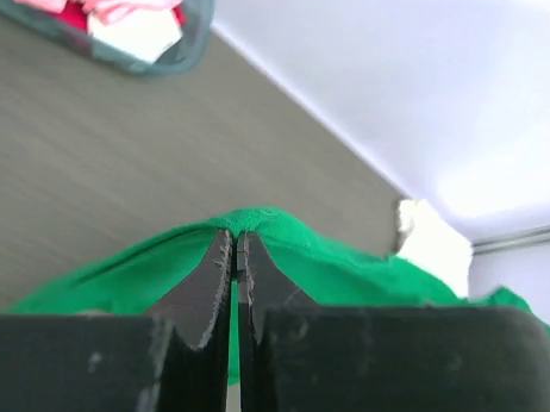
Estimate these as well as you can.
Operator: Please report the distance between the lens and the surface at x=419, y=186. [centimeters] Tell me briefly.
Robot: Around 104.1cm.
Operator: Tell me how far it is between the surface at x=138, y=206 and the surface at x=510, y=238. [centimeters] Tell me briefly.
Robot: About 87.9cm apart.
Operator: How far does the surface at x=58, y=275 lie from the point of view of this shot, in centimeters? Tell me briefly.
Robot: The camera is 52.9cm from the surface at x=58, y=275.
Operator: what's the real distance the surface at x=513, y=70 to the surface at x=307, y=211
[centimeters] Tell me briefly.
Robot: That's roughly 40.0cm.
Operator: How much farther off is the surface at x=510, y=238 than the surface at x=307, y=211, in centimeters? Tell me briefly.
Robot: The surface at x=510, y=238 sits 27.6cm further back.
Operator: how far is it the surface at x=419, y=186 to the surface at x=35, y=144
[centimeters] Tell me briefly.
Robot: Around 78.3cm.
